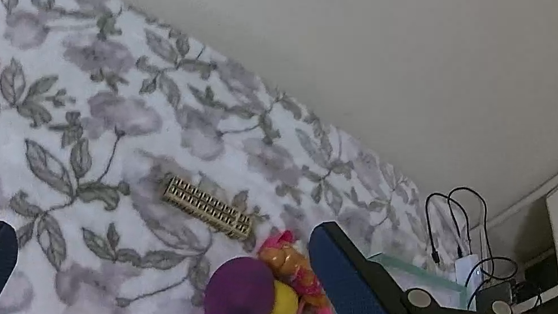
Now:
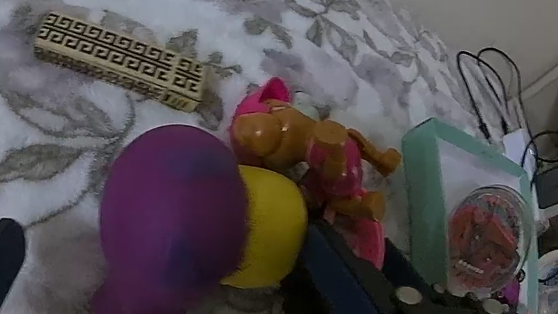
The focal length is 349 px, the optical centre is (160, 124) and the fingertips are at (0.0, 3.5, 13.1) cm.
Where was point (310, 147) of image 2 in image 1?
[297, 269]
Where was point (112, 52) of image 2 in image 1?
[207, 206]
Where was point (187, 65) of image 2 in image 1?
[243, 218]
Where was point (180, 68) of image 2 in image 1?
[240, 219]
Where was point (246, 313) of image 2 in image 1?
out of view
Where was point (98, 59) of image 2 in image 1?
[200, 209]
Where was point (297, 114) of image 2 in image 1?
[294, 251]
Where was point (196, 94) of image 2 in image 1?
[246, 234]
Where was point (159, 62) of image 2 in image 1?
[230, 215]
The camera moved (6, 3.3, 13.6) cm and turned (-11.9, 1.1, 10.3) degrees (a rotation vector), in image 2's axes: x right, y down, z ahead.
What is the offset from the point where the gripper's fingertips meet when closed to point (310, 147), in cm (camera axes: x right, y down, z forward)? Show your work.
Same point in image 1: (297, 269)
Lens distortion: too large to triangulate
Depth: about 12.4 cm
Right of the camera: about 5.7 cm
Down from the camera: about 0.9 cm
From the fingertips = (right, down, depth) - fingertips = (5.7, 0.9, 12.4) - (0.0, 3.5, 13.1) = (5.7, -2.6, -0.7) cm
Between the fingers? no
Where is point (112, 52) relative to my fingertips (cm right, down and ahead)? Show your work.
Same point in image 1: (207, 206)
Lens distortion: small
Corrected for the turn = (207, 206) rotated by (11.9, -1.1, -10.3) degrees = (206, 124)
Parallax in x = 206 - 112 = 94 px
Pixels from centre = 206 - 160 = 46 px
Depth = (focal length * move right - pixels from centre * move ahead) / parallax = (349 * 6 - 46 * 13.6) / 94 = (2094 - 625.6) / 94 = 1468.4 / 94 = 15.6 cm
Right of the camera = (x - centre x) * depth / focal length = (112 - 160) * 15.6 / 349 = -2.1 cm
Down from the camera = (y - centre y) * depth / focal length = (52 - 124) * 15.6 / 349 = -3.2 cm
From the fingertips = (right, down, depth) - fingertips = (-2.1, -3.2, 15.6) - (0.0, 3.5, 13.1) = (-2.1, -6.7, 2.5) cm
Between the fingers? no
